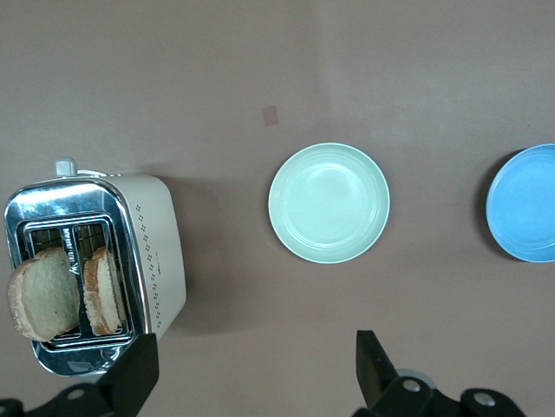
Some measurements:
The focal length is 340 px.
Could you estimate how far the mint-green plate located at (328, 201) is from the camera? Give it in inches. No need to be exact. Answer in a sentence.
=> The distance between the lens and the mint-green plate located at (328, 201) is 22 in.
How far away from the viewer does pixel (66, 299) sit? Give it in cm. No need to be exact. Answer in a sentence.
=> The camera sees pixel (66, 299) at a depth of 41 cm.
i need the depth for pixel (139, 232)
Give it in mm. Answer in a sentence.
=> Along the camera's viewing axis, pixel (139, 232) is 419 mm out.
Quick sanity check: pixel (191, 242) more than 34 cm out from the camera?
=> yes
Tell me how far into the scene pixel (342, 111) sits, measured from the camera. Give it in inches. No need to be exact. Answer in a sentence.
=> The camera sees pixel (342, 111) at a depth of 22 in.
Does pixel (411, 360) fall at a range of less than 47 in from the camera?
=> yes
